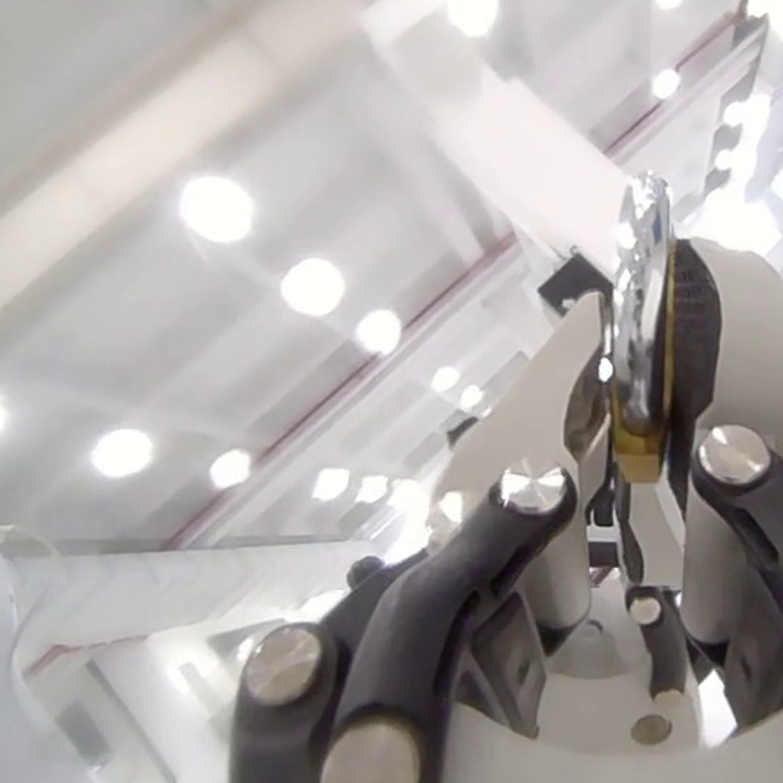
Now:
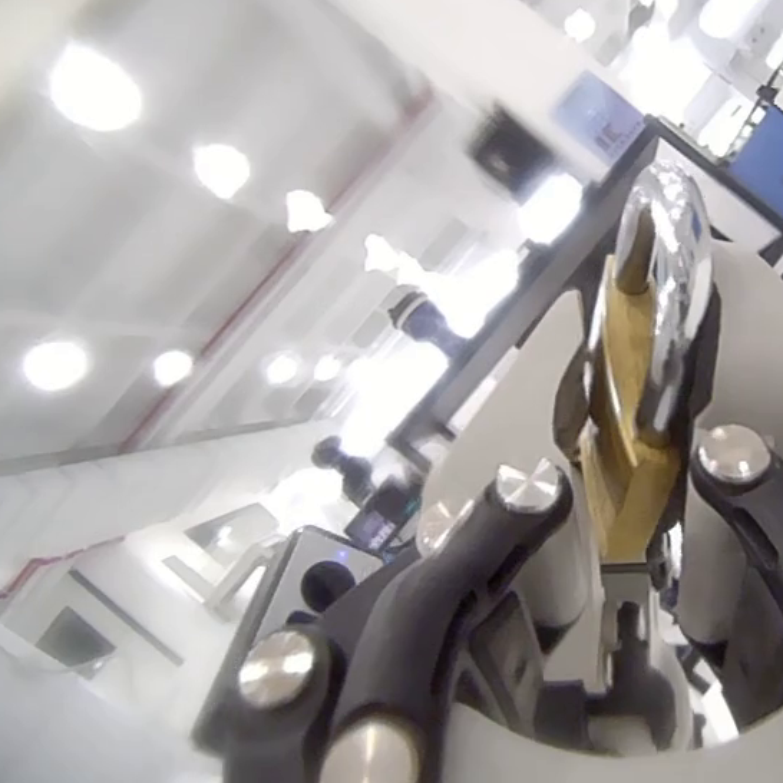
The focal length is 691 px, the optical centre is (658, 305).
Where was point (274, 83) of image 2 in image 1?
[374, 213]
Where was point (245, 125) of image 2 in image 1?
[341, 249]
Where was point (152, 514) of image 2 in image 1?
[180, 615]
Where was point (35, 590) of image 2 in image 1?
[51, 677]
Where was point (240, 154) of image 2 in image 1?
[335, 272]
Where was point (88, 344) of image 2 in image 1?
[156, 437]
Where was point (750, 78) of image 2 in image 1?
out of view
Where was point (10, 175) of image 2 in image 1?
[124, 271]
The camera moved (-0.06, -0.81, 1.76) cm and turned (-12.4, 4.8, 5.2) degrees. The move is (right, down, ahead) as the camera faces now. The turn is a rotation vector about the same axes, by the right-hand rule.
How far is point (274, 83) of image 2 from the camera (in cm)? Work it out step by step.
In image 1: (374, 213)
Lens distortion: small
With the camera's turn undone = (374, 213) rotated by (12.4, -4.8, -5.2) degrees = (271, 79)
Shift in y = 79 - 83 = -4 px, too small to triangulate
Depth by eye ≈ 456.0 cm
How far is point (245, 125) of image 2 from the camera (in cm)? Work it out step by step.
In image 1: (341, 249)
Lens distortion: small
With the camera's turn undone = (341, 249) rotated by (12.4, -4.8, -5.2) degrees = (242, 122)
Shift in x = 242 - 245 = -3 px, too small to triangulate
Depth by eye ≈ 459.0 cm
